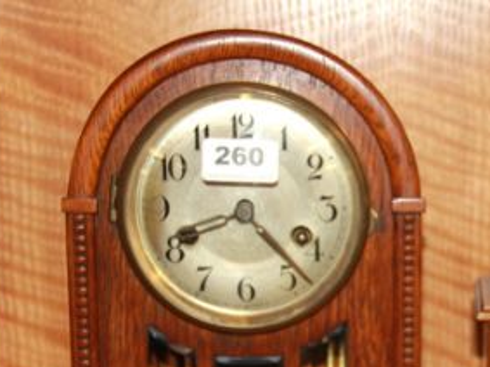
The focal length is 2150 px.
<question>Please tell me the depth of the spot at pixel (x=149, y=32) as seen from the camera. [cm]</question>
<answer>133.5 centimetres.</answer>
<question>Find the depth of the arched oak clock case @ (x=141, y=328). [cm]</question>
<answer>120.2 centimetres.</answer>
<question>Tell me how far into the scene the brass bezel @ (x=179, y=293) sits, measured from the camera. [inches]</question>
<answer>47.0 inches.</answer>
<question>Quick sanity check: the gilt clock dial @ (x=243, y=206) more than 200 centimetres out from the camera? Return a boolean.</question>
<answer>False</answer>
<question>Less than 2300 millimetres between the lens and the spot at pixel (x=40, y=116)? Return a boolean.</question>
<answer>True</answer>
